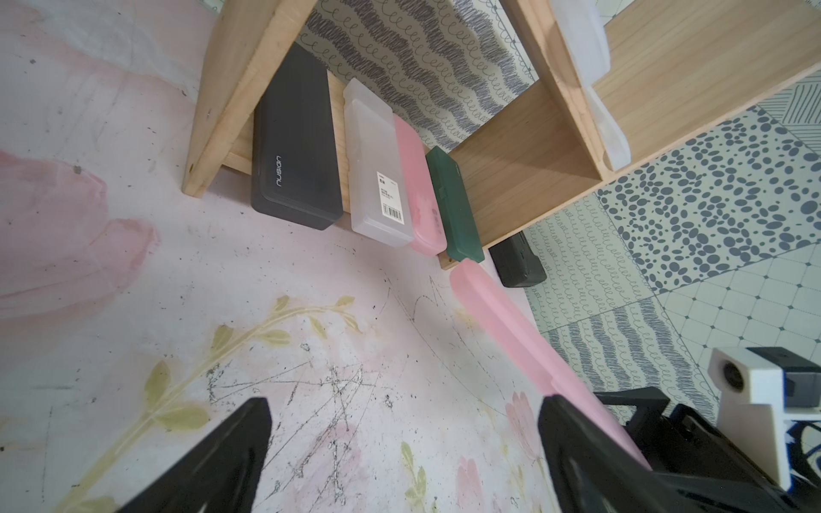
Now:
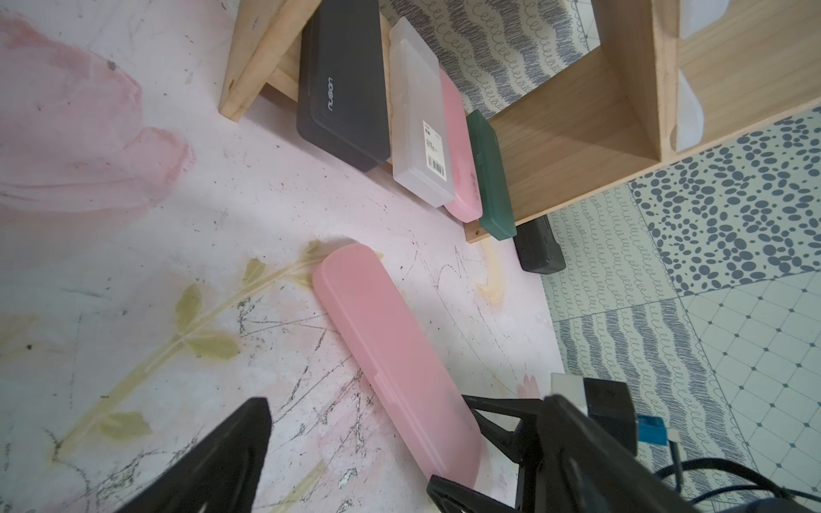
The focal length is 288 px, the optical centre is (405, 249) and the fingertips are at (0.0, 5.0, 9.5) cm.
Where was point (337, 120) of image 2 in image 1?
[286, 193]
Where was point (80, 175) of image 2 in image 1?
[49, 276]
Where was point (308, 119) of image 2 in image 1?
[259, 196]
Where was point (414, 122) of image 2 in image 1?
[367, 176]
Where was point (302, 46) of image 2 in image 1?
[254, 128]
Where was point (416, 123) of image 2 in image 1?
[369, 176]
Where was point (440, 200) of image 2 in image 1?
[401, 242]
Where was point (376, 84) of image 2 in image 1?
[326, 150]
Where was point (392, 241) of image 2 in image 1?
[363, 282]
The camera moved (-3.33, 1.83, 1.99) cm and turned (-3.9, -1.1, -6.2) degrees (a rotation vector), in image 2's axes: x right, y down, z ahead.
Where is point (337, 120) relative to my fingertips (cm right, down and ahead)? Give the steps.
Same point in image 1: (286, 193)
Lens distortion: small, but non-square pixels can throw off triangulation
Depth by eye ≈ 19.2 cm
Right of the camera ≈ -4.5 cm
Down from the camera ≈ -8.0 cm
From the fingertips = (right, down, depth) - fingertips = (-4.5, -8.0, 19.2) - (0.0, 5.0, 9.5) = (-4.5, -13.0, 9.7) cm
Between the fingers? no
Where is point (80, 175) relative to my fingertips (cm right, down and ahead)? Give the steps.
Same point in image 1: (49, 276)
Lens distortion: small, but non-square pixels can throw off triangulation
Depth by eye ≈ 15.6 cm
Right of the camera ≈ -17.7 cm
Down from the camera ≈ -3.8 cm
From the fingertips = (right, down, depth) - fingertips = (-17.7, -3.8, 15.6) - (0.0, 5.0, 9.5) = (-17.7, -8.8, 6.1) cm
Between the fingers? no
